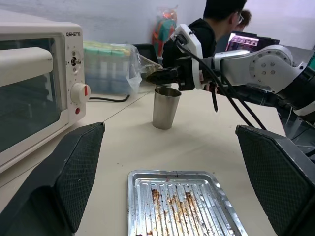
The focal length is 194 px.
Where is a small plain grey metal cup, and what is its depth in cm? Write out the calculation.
Position in the image: (165, 107)
Opposite edges: (157, 128), (169, 87)
Size in the image = √((169 - 157)² + (128 - 87)²) = 43 px
Real size ≈ 9.6 cm
Distance = focal length × real size / size in the image = 194 × 9.6 / 43 = 43.3 cm
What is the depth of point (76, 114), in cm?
36.2
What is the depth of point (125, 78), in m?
0.575
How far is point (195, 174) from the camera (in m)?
0.308
